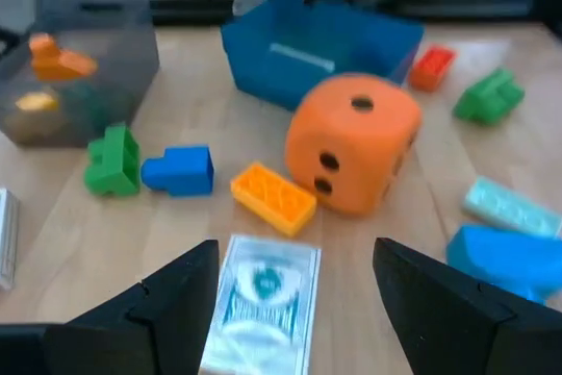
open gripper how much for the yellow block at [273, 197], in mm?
34 millimeters
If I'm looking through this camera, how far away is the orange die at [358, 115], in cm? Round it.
I'd estimate 23 centimeters.
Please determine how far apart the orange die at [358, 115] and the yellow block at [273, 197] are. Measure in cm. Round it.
~9 centimeters
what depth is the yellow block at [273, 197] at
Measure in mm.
It's 265 millimeters away.
